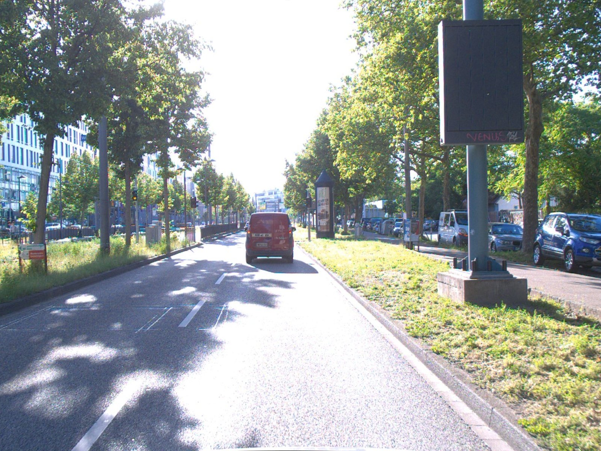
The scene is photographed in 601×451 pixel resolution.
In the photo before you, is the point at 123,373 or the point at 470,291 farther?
the point at 470,291

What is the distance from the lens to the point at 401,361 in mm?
6784

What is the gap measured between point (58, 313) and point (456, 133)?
279 inches

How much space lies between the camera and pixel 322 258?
872 inches

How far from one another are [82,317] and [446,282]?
615 centimetres

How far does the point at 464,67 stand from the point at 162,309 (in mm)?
6328

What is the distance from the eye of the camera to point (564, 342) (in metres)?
6.59

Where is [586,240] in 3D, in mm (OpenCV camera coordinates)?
(7940, 404, 17021)

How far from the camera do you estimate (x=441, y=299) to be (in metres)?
10.5

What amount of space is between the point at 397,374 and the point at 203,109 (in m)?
30.0

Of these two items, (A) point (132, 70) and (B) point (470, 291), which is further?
(A) point (132, 70)

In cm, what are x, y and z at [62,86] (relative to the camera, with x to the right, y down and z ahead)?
(-492, -274, 1242)

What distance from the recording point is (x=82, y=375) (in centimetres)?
600

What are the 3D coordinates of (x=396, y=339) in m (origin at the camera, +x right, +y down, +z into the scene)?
(1.25, 1.42, 7.98)

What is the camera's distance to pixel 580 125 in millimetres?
43489

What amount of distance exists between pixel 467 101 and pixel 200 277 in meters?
8.98

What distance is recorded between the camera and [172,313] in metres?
9.96

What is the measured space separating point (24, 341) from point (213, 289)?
235 inches

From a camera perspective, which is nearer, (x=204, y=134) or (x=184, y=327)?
(x=184, y=327)

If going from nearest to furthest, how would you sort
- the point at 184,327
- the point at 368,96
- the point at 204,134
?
the point at 184,327 → the point at 368,96 → the point at 204,134

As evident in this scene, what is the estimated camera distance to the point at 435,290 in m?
11.7

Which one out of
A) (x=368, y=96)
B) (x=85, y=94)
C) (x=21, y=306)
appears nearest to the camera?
(x=21, y=306)

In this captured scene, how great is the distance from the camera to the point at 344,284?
1434cm
